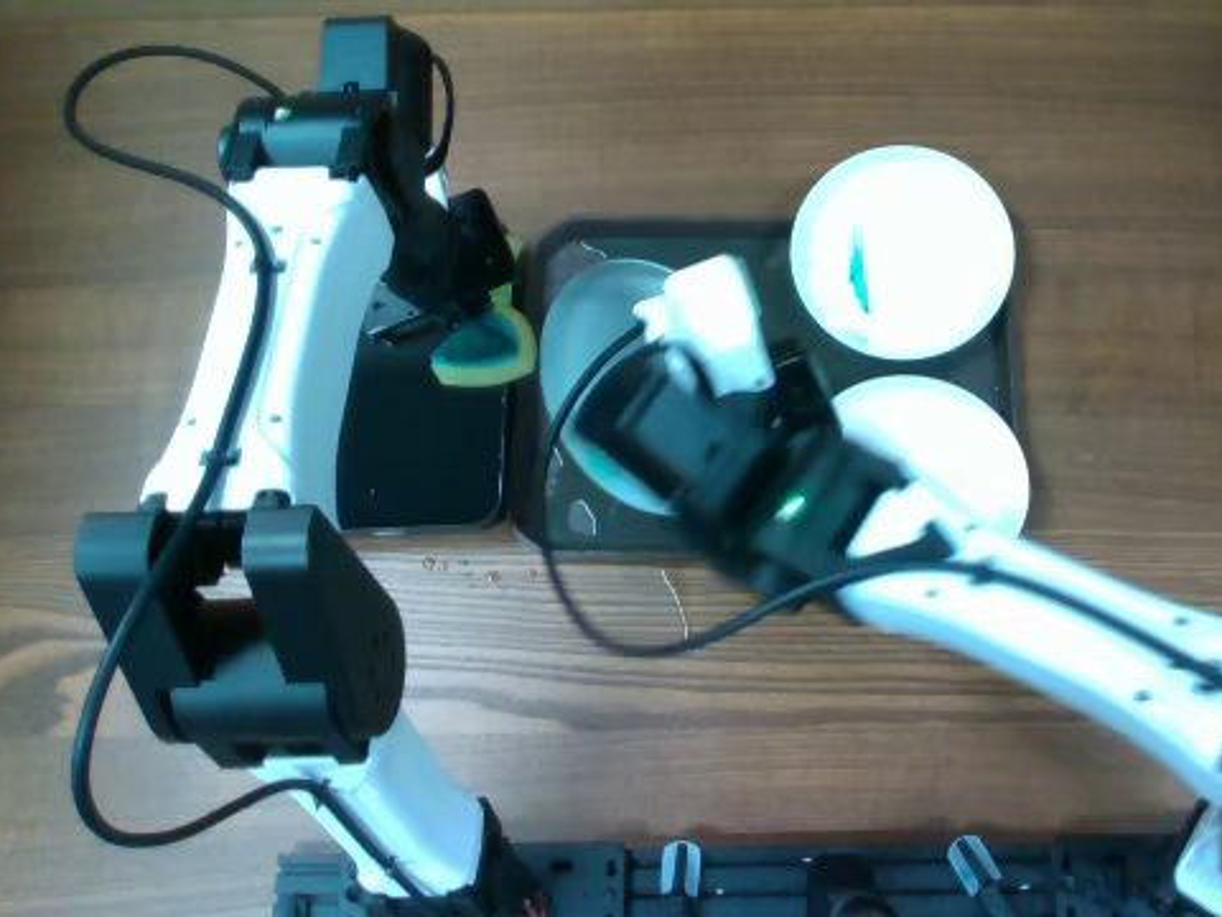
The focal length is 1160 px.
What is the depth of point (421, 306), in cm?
72.5
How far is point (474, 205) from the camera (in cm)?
73.7
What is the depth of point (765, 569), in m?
0.529
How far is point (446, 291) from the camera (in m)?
0.718
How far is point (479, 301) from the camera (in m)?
0.747
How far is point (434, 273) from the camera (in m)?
0.689
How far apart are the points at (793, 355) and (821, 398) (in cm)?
3.1
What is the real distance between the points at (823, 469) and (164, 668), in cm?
28.5
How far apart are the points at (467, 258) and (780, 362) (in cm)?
21.7
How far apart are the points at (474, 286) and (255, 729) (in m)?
0.330
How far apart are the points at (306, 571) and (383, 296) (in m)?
0.332
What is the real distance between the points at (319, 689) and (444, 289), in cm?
31.1
